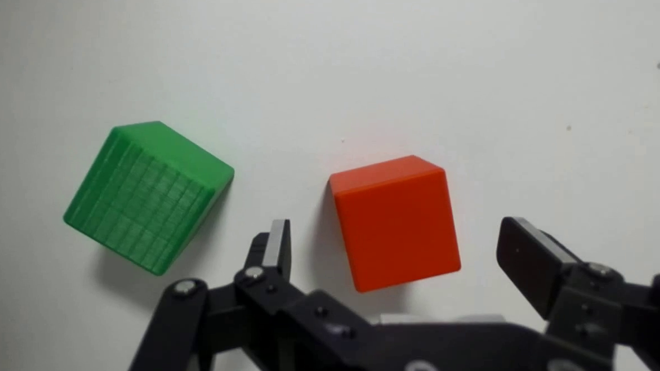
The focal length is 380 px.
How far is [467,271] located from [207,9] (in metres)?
0.205

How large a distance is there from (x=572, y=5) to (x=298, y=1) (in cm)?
14.2

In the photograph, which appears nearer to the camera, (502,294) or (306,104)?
(306,104)

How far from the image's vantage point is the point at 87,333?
22.4 centimetres

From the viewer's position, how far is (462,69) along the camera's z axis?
0.674ft

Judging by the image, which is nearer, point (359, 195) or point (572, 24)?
point (359, 195)

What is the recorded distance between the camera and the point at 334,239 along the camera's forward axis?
22.1 centimetres

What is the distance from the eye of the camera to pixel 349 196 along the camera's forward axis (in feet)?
0.539

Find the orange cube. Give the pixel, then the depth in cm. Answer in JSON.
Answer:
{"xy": [401, 233], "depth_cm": 16.8}

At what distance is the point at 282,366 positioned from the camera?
10.1cm

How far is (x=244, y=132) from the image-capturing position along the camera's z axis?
0.206 metres

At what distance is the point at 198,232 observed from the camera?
215 mm

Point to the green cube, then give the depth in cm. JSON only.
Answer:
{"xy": [147, 199], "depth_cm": 15.9}

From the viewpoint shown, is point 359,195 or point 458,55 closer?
point 359,195

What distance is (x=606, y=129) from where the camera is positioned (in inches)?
8.52

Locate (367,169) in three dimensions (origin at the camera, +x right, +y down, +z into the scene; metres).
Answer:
(0.019, -0.008, 0.199)

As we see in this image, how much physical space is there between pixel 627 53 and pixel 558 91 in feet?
0.132

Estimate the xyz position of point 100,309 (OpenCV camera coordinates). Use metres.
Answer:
(-0.136, 0.073, 0.221)

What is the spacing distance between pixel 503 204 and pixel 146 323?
0.221 meters
